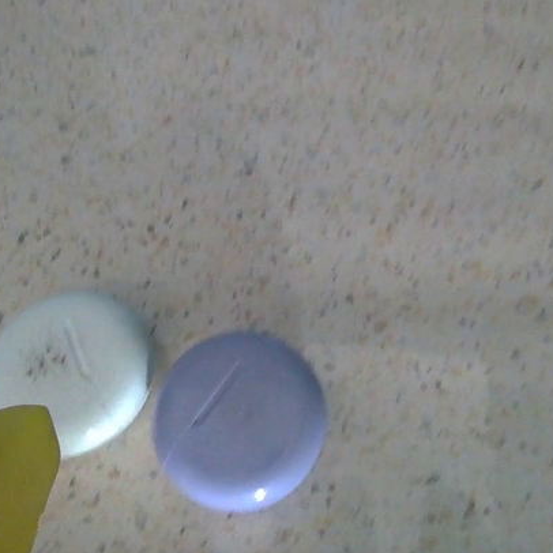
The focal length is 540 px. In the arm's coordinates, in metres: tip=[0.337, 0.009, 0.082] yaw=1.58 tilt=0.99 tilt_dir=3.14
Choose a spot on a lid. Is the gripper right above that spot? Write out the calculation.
Lid: pixel (241, 416)
Where the gripper would land: (317, 471)
Offset right in the picture: about -0.020 m
Offset up in the picture: about 0.013 m
Picture right, in the arm's axes = (cos(yaw), sin(yaw)) = (cos(1.58), sin(1.58)) = (-0.009, 1.000)
Picture up, in the arm's axes = (-sin(yaw), cos(yaw)) = (-1.000, -0.009)
Move = offset right * picture right + offset up * picture up = -0.020 * (-0.009, 1.000) + 0.013 * (-1.000, -0.009) = (-0.013, -0.020) m
New position = tip + move = (0.337, 0.009) + (-0.013, -0.020) = (0.324, -0.011) m
Distance to move = sqrt((-0.013)^2 + (-0.020)^2) = 0.024 m
Lined up (within 0.02 m)? 0.024 >= 0.02, so no
